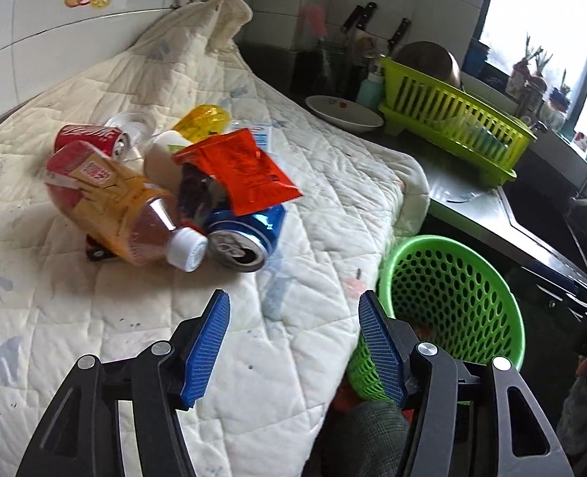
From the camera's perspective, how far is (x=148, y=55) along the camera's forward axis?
35.3 centimetres

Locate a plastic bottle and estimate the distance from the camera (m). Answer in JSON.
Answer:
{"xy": [118, 203], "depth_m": 0.166}

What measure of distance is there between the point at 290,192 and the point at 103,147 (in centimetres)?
24.7

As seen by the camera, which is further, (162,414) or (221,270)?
(221,270)

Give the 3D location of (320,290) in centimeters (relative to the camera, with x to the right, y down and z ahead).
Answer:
(2.4, 4.8, 24.6)

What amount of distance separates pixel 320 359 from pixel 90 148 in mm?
279

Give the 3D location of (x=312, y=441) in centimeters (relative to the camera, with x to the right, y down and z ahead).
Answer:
(1.4, 15.3, 16.1)

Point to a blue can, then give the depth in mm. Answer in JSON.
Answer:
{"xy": [249, 234], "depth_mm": 205}

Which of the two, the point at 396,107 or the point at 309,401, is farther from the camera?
the point at 396,107

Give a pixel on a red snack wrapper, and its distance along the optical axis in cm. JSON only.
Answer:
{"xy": [245, 172], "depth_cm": 22.0}

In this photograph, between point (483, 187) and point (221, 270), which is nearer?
point (221, 270)

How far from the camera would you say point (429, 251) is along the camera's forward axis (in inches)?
16.14

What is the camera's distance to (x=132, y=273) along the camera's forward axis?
8.49 inches

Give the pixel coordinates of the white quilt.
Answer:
(52,304)

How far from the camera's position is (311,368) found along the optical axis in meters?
0.195

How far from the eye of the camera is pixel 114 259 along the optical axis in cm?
22.0

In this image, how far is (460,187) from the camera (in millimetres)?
489

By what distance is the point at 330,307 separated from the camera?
0.776ft

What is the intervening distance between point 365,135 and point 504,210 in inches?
14.58

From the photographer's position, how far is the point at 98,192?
0.165m

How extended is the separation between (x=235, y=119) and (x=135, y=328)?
1.321ft

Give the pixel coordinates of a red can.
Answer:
(87, 137)

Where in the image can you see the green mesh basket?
(446, 245)
